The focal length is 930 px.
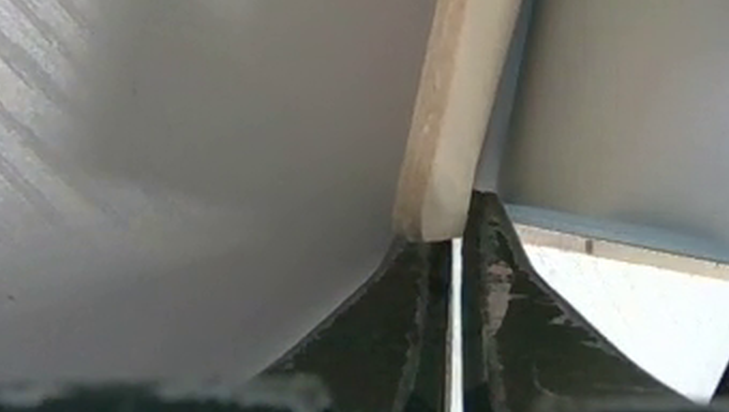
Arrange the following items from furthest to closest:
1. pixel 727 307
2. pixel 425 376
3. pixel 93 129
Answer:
pixel 727 307, pixel 93 129, pixel 425 376

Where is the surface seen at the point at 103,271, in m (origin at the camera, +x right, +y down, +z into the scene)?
(-0.032, 0.008, 0.120)

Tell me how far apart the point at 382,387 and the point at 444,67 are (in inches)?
2.00

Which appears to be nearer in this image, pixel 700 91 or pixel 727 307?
pixel 700 91

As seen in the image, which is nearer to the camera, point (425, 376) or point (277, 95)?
point (425, 376)

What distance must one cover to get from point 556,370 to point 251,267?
0.063m

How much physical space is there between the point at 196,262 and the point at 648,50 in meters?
0.067

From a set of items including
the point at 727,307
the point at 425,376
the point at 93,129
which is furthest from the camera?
the point at 727,307

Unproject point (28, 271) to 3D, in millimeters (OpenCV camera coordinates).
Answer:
(-39, 7, 115)

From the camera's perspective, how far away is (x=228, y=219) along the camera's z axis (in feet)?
0.428

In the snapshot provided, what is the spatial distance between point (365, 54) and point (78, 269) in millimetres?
51

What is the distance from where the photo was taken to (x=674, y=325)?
0.206m

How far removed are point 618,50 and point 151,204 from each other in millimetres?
64

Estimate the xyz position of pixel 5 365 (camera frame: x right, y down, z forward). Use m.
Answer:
(-0.041, 0.018, 0.115)

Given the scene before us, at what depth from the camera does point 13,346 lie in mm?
115

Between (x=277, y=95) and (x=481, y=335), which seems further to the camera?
(x=277, y=95)

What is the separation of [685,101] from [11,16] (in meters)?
0.083

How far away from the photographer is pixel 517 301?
0.097 m

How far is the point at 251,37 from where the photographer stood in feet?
0.421

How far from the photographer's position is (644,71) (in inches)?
4.69

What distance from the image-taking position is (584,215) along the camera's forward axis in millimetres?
126

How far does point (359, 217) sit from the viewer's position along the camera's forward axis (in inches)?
5.69

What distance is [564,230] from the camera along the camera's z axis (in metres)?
0.131
